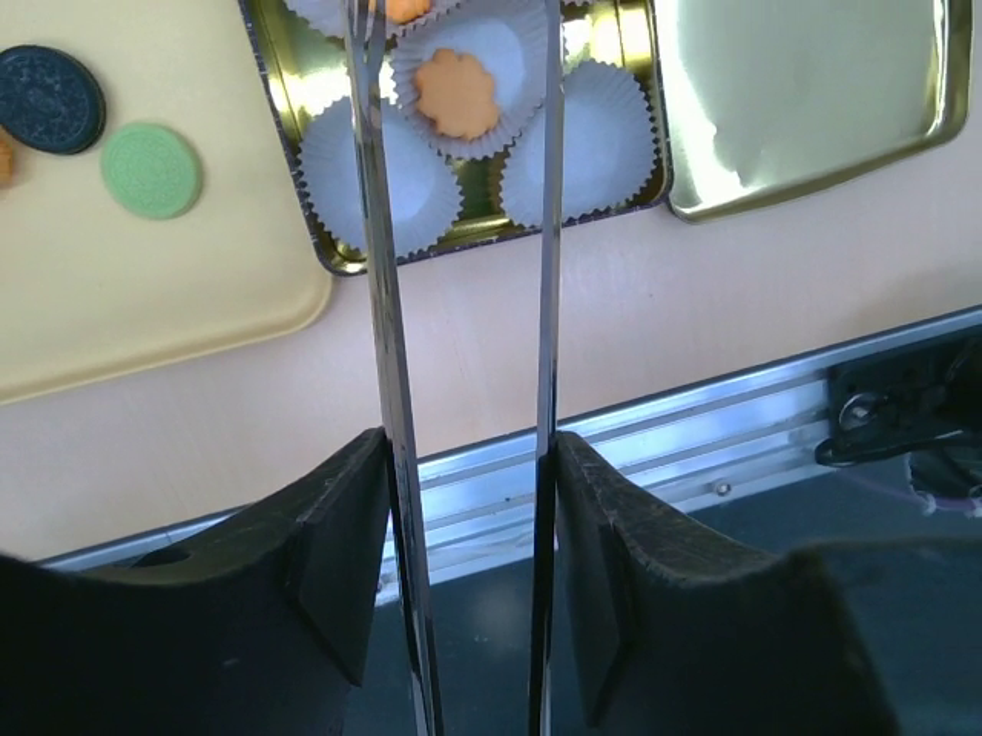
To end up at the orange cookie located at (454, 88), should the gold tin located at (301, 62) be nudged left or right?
right
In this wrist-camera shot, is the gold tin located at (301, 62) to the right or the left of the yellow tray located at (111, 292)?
right
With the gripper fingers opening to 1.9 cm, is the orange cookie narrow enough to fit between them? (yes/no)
no
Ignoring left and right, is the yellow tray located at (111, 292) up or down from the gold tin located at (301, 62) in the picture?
down
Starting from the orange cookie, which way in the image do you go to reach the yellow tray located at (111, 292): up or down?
down
